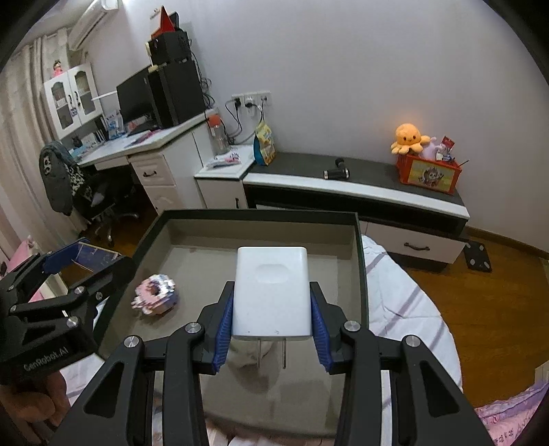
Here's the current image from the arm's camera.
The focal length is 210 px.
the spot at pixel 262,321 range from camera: 9 cm
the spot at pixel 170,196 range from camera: 107 cm
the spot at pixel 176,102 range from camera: 90 cm
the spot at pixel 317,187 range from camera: 91 cm
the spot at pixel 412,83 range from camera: 66 cm
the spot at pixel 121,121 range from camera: 141 cm
